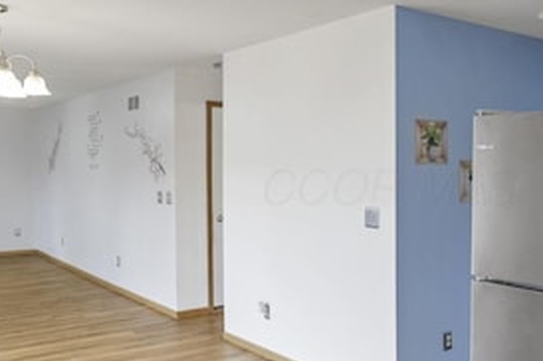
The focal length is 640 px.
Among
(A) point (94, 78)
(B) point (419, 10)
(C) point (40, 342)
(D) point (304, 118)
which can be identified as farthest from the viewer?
(A) point (94, 78)

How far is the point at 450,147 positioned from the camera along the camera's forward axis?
12.3ft

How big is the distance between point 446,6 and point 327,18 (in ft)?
2.51

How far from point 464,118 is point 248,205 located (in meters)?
1.87

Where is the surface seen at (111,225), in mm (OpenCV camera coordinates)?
(-1707, 499, 7511)

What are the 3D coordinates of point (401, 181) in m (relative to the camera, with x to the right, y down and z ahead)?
(0.75, 0.01, 3.55)

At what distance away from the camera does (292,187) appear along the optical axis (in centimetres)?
442

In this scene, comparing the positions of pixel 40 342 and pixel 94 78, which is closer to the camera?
pixel 40 342

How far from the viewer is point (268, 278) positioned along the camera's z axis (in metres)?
4.73

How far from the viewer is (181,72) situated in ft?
19.7

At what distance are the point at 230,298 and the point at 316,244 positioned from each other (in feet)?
4.29

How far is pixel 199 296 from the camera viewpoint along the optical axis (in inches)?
241

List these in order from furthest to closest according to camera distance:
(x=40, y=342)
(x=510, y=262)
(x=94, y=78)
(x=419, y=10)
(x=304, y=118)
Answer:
(x=94, y=78)
(x=40, y=342)
(x=304, y=118)
(x=419, y=10)
(x=510, y=262)

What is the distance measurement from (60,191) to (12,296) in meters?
2.21

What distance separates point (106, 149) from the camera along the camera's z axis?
302 inches

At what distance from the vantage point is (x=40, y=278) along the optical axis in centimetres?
855

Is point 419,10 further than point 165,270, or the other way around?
point 165,270

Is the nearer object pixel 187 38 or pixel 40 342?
pixel 187 38

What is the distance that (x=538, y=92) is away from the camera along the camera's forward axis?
4193 millimetres

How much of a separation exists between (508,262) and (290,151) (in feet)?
8.54

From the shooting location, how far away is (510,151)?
1939 millimetres

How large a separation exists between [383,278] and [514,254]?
68.0 inches

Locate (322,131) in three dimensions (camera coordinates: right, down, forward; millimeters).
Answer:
(342, -313, 4120)
